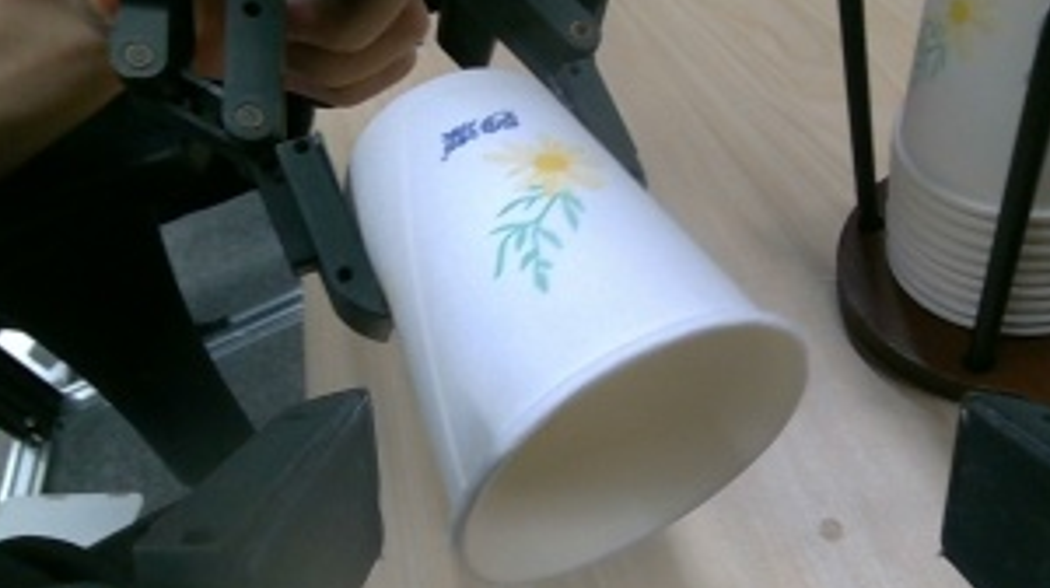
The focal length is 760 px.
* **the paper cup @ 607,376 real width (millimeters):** 50
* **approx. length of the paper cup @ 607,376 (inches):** 4
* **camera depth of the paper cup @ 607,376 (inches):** 4
